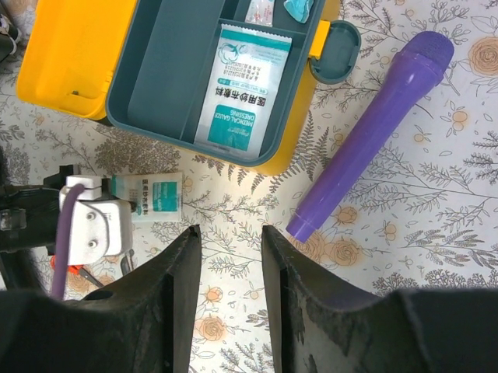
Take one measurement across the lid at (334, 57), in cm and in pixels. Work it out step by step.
Actual span: about 5.0 cm
Opposite edges: (321, 81), (352, 25)
Apparent span = sqrt((352 - 321)^2 + (81 - 25)^2) = 64 px
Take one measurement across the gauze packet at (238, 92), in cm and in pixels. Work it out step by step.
Actual span: about 5.7 cm
Opposite edges: (208, 85), (274, 100)
Apparent span = sqrt((274 - 208)^2 + (100 - 85)^2) = 68 px
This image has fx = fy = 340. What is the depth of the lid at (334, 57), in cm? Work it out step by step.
Distance = focal length * actual span / apparent span = 340 * 5.0 / 64 = 26.6 cm
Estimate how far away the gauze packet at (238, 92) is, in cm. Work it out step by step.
Distance = focal length * actual span / apparent span = 340 * 5.7 / 68 = 28.5 cm
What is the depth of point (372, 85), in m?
0.36
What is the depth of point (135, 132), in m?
0.28
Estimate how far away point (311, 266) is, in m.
0.10
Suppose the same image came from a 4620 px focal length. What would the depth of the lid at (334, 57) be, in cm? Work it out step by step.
Distance = focal length * actual span / apparent span = 4620 * 5.0 / 64 = 360.9 cm
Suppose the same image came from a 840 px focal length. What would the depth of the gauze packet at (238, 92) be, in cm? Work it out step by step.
Distance = focal length * actual span / apparent span = 840 * 5.7 / 68 = 70.4 cm
